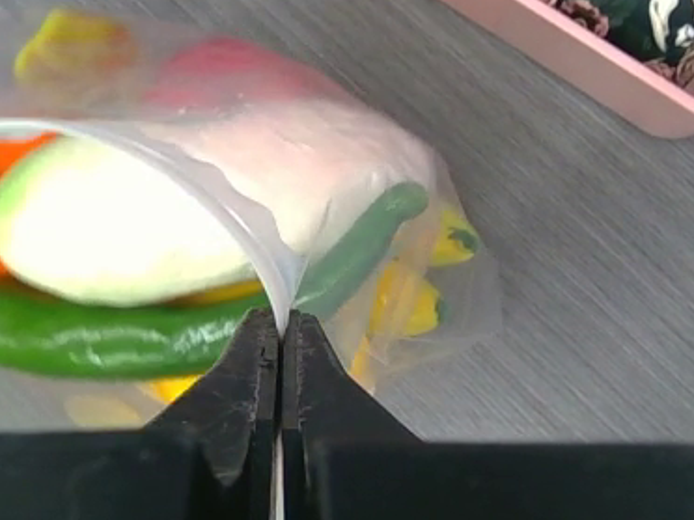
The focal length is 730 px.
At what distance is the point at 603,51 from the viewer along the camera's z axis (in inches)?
11.31

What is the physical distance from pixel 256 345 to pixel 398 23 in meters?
0.302

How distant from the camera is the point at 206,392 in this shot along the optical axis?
0.097 meters

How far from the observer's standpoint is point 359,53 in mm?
385

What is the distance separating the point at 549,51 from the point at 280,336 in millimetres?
257

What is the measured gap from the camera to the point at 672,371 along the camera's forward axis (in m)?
0.358

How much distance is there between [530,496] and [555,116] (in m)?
0.359

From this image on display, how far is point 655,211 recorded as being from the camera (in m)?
0.362

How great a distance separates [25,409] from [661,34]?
369 mm

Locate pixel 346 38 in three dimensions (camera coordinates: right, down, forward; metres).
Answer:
(-0.001, -0.118, 0.387)

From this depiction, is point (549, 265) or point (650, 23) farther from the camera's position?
point (549, 265)

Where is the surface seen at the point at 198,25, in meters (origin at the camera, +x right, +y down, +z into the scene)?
(-0.083, -0.131, 0.398)

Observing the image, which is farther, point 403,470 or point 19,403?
point 19,403

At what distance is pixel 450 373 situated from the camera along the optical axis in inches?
14.66

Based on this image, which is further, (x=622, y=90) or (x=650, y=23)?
(x=622, y=90)

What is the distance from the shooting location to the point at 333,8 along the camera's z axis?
1.274ft

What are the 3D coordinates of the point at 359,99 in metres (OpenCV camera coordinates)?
(0.006, -0.085, 0.385)

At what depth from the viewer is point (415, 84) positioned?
38.1 centimetres

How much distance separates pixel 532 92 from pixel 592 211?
0.067 metres

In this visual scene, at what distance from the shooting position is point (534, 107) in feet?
1.221

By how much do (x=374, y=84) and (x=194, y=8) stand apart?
0.111 metres

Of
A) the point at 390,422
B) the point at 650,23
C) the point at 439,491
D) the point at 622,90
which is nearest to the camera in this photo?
the point at 439,491

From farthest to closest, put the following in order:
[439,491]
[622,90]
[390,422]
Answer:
[622,90] → [390,422] → [439,491]
